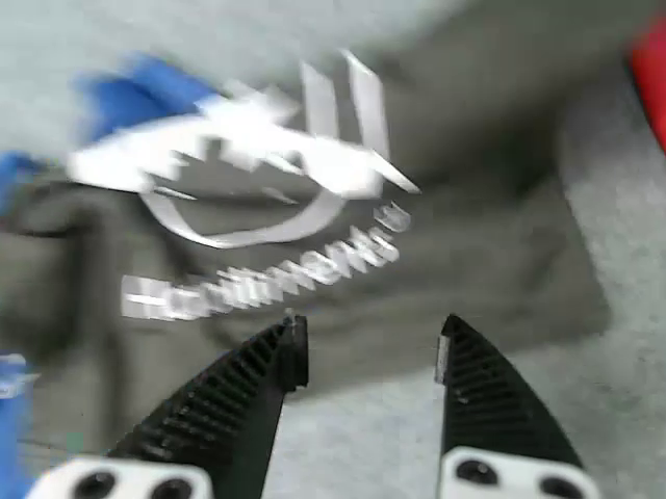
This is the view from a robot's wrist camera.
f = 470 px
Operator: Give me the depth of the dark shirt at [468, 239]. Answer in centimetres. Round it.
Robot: The camera is 23 cm from the dark shirt at [468, 239].
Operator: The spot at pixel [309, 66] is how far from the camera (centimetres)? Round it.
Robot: 24 cm from the camera.
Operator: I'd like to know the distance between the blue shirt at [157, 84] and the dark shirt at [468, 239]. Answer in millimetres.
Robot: Around 172 mm.
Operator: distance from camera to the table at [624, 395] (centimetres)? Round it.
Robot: It's about 23 cm away.
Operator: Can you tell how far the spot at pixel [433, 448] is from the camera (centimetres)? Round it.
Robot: Estimated at 24 cm.
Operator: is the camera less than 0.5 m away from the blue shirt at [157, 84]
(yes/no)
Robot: Yes.
